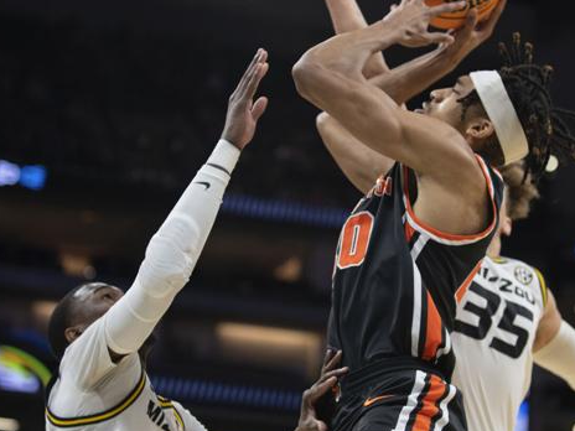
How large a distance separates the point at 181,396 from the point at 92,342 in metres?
15.3

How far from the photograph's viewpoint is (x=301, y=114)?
22698 mm

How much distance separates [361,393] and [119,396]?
2.80ft

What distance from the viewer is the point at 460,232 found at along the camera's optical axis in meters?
3.51

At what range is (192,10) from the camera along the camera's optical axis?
23.1 m

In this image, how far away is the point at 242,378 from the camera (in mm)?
19305

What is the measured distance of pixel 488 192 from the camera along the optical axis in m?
3.52

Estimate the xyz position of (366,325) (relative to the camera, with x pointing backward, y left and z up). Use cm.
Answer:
(-347, -23, -32)

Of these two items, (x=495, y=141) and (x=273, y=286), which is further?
(x=273, y=286)

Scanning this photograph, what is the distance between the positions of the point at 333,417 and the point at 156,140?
1834 cm

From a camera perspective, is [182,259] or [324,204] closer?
[182,259]

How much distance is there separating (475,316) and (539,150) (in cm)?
77

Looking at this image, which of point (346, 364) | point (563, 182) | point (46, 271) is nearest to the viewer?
point (346, 364)

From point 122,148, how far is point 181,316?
3.51 m

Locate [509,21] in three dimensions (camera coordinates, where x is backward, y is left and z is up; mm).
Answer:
(-21039, -4001, 3492)

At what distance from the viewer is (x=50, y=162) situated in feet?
65.4

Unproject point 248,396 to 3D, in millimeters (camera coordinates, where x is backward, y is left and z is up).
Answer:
(-19115, 626, -2923)

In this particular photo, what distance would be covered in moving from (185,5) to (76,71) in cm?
241

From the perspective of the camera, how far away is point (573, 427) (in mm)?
23826

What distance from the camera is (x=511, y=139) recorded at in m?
3.79

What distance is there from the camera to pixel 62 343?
4.01 m

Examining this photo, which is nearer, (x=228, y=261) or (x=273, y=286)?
(x=273, y=286)

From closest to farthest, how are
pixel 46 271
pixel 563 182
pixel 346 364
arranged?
pixel 346 364, pixel 46 271, pixel 563 182
